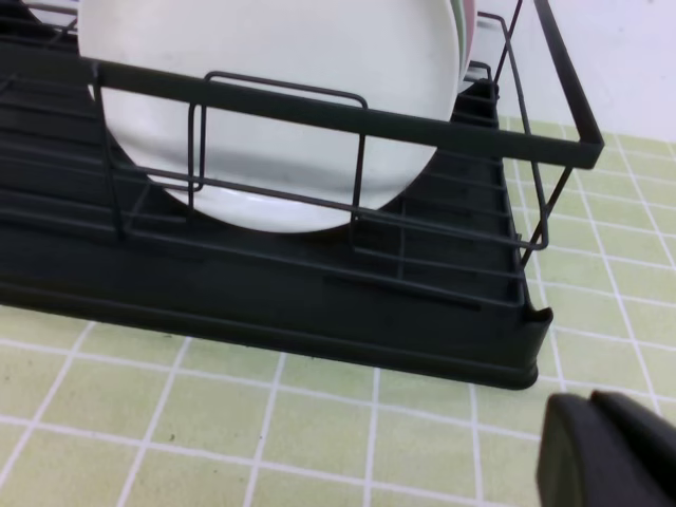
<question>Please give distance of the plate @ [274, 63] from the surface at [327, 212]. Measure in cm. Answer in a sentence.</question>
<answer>I'd say 8.6 centimeters.</answer>
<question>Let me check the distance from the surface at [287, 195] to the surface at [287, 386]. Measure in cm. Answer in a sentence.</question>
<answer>It's about 9.5 centimeters.</answer>
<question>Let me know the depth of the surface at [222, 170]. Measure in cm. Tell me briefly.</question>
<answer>Approximately 37.6 centimeters.</answer>
